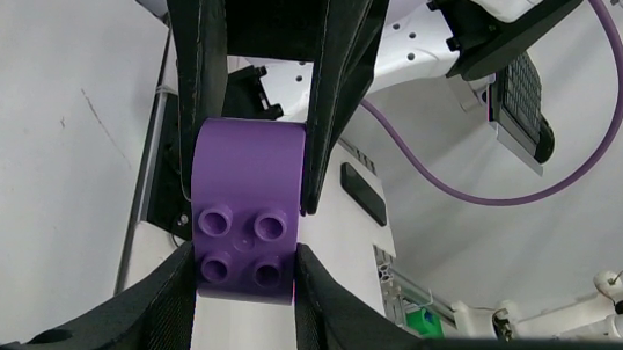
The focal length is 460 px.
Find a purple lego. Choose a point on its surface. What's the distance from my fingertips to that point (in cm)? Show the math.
Where the fingertips would meet: at (245, 251), depth ≈ 14.9 cm
Purple lego: at (248, 162), depth ≈ 13.0 cm
Ahead = object depth - fingertip depth = 13.0 - 14.9 = -1.9 cm
Right of the fingertips ≈ 0.2 cm
Down from the fingertips ≈ -2.8 cm
Distance = sqrt(ahead^2 + right^2 + down^2) = sqrt((-1.9)^2 + 0.2^2 + (-2.8)^2) = 3.4 cm
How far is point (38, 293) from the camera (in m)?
0.360
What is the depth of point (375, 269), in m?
0.840
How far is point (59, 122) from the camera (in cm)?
44.7
